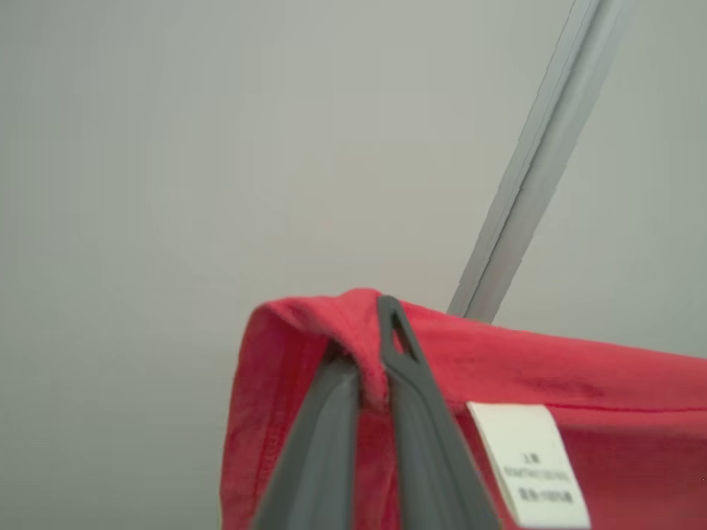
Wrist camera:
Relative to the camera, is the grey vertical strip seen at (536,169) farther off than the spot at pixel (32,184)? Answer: yes
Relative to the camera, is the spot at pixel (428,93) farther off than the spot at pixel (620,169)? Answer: no
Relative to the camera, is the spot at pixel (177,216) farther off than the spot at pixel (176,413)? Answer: no
